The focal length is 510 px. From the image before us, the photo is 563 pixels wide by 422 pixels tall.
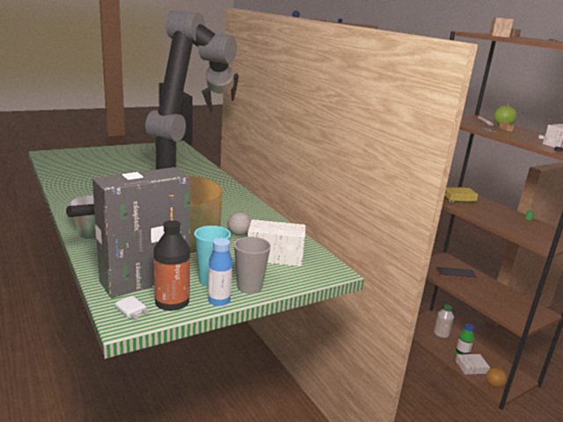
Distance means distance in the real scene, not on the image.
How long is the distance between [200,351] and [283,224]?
92.4cm

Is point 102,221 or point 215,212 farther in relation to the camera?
point 215,212

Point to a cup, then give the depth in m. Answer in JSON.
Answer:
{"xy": [251, 263], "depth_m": 0.948}

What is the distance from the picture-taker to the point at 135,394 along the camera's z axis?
1.63 meters

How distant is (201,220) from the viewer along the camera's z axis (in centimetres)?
109.7

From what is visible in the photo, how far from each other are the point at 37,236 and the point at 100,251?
6.118 feet

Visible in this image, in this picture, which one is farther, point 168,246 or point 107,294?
point 107,294

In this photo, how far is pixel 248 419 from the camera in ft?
5.15

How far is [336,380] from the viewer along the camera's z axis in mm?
1522

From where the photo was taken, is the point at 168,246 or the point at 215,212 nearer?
the point at 168,246

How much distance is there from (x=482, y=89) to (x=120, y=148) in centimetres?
130.9

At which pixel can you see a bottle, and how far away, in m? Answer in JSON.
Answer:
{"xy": [171, 269], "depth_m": 0.878}

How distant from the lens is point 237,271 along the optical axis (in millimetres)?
976

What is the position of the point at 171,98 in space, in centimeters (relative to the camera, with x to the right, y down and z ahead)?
(-29.0, -29.9, 133.7)

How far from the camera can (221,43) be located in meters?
1.33

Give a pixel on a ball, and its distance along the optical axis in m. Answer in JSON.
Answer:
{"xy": [238, 223], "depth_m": 1.182}

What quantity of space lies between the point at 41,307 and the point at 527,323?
5.823 feet

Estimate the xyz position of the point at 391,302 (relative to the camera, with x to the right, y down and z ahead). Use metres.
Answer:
(0.274, 0.228, 1.255)

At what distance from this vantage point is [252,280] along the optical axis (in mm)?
969

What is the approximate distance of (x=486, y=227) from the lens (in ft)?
5.40
